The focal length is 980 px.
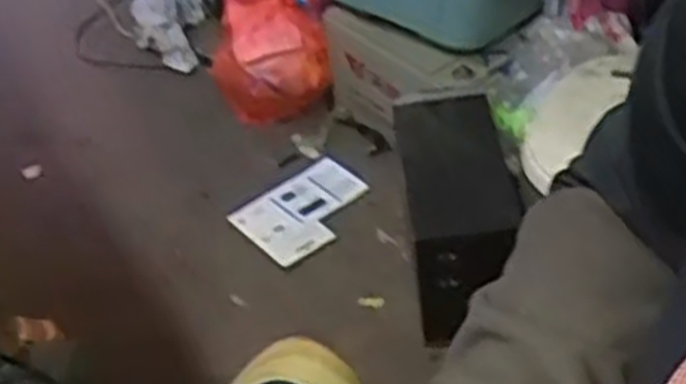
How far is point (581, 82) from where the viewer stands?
4.425ft

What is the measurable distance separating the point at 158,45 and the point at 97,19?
1.982 feet

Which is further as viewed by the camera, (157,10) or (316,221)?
(157,10)

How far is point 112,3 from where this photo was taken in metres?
2.592

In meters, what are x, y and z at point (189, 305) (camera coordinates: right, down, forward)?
(-0.226, 0.166, 1.442)

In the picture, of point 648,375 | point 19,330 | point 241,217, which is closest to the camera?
point 648,375

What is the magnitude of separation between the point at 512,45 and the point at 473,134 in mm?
251

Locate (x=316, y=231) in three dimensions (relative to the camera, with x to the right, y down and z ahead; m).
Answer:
(-0.043, 0.063, 1.572)

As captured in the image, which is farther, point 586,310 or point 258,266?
point 258,266

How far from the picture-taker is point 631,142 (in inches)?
14.79

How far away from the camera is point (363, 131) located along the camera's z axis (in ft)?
5.586

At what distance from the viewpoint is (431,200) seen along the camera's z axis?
1.243 m

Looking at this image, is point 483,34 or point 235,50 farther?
point 235,50

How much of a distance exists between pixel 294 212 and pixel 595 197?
122.2cm

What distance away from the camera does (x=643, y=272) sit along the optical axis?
1.207 ft

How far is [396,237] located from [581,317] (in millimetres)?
1207

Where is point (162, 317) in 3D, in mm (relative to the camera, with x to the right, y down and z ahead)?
(-264, 183, 1432)

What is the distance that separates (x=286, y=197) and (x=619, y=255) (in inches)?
50.14

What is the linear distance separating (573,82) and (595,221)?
99.0 centimetres

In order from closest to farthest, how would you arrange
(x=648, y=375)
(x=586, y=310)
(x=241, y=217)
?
(x=648, y=375), (x=586, y=310), (x=241, y=217)

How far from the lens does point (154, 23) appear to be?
7.154ft

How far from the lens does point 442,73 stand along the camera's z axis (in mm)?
1515

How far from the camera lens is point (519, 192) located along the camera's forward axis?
136.0 centimetres
